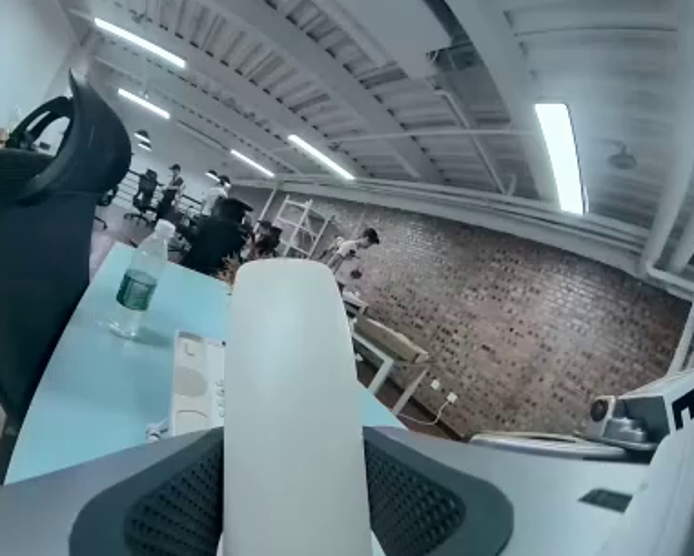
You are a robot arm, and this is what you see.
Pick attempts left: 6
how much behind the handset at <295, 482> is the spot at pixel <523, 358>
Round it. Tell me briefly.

About 2.9m further away.

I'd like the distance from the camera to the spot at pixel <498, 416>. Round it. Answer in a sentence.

It's roughly 2.8m from the lens.

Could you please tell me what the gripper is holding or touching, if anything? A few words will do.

A smooth white object with rounded corners

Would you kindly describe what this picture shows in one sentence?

A gripper with dark textured pads is holding a smooth white object in front of a light blue desk with a plastic bottle on it, in an office with a brick wall, chairs and several people in the background.

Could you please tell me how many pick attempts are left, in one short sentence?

There are 6 pick attempts left.

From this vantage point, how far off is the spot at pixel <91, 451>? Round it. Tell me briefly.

Somewhere near 0.2m.

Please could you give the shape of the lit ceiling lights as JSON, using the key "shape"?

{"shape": "long rectangle"}

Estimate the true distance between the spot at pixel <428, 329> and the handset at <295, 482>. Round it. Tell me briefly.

~3.8m

